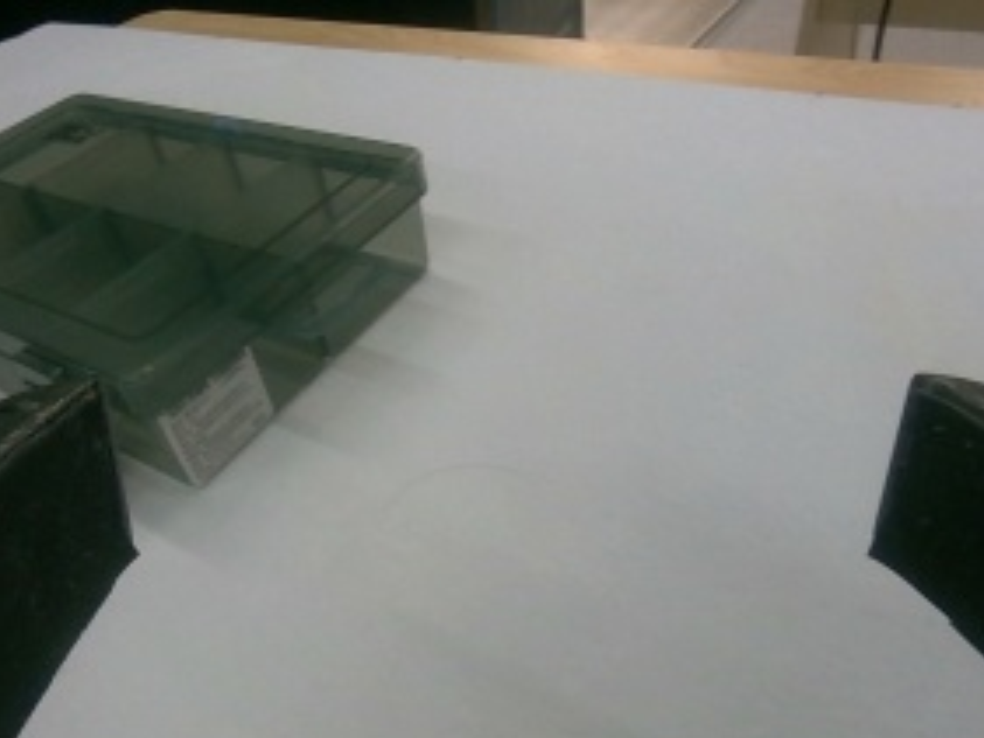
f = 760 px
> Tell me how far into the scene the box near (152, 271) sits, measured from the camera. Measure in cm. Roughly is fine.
24 cm.
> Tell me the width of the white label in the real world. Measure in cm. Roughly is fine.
Probably around 3 cm.
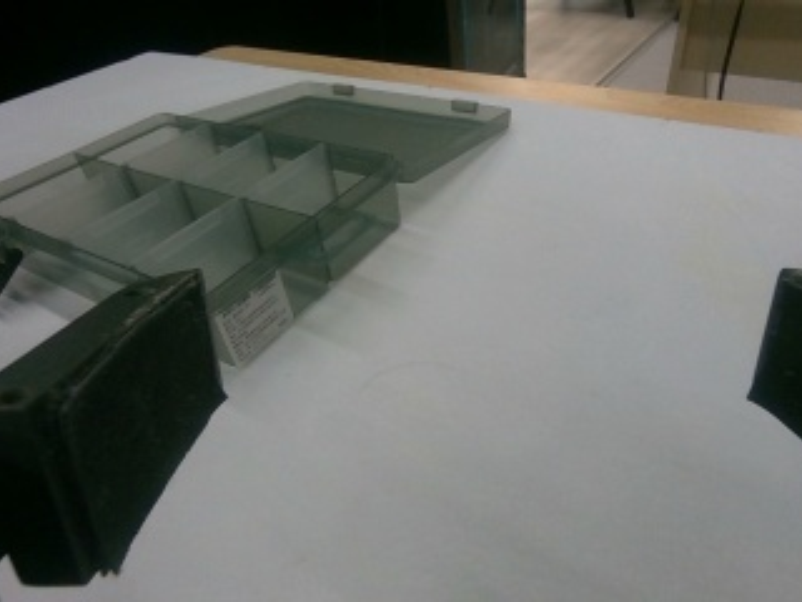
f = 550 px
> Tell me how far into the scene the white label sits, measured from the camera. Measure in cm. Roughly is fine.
23 cm.
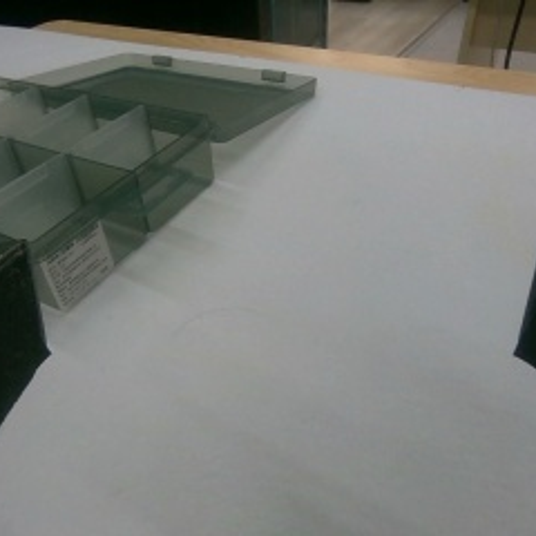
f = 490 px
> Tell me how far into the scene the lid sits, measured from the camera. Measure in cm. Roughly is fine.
39 cm.
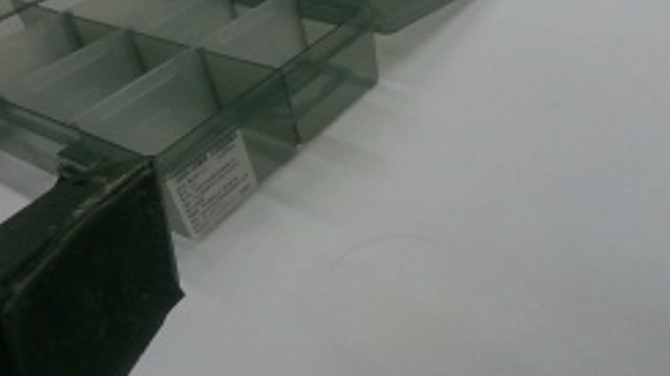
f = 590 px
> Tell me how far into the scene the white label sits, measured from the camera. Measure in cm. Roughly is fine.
22 cm.
